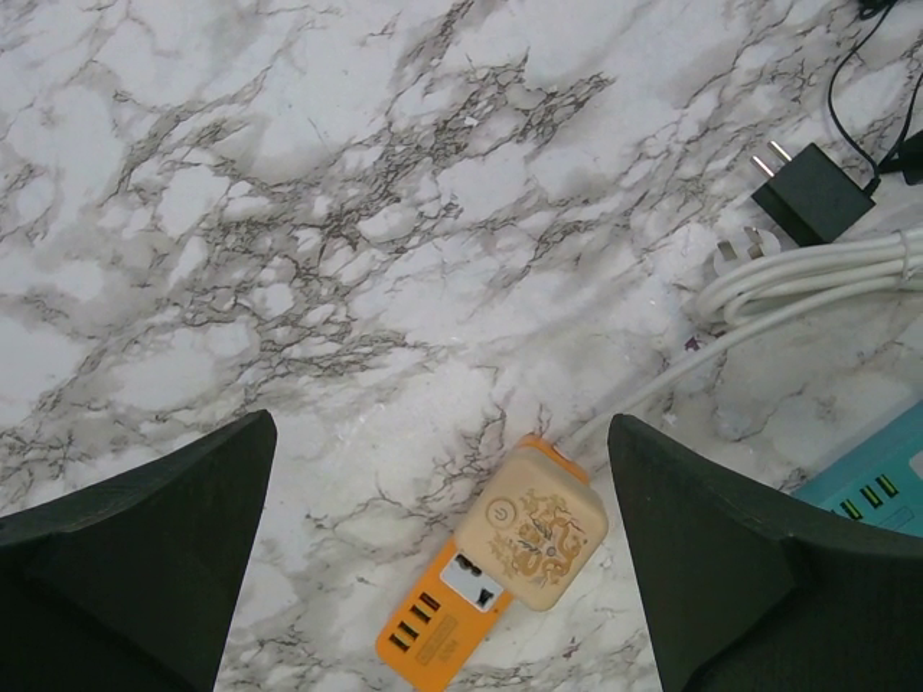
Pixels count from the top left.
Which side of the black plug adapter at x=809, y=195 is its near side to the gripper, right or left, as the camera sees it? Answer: left
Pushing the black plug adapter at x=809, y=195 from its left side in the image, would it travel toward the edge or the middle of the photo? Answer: the edge
